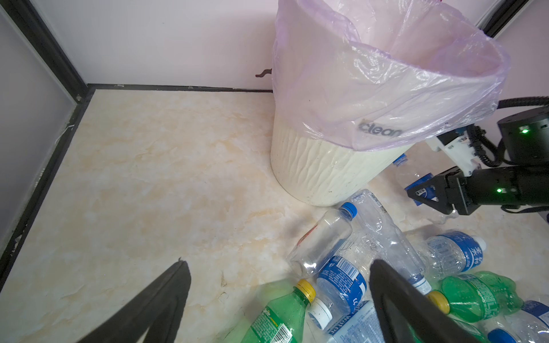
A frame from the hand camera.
The estimated depth of the spot at pixel 279,57 from the camera is 24 cm.
The distance from the camera to the spot at pixel 382,43 exceeds that to the spot at pixel 181,268 by 27 cm.
The depth of the spot at pixel 429,251 is 35 cm.
The Euclidean distance from the spot at pixel 181,268 to the spot at pixel 57,132 measures 58 cm.
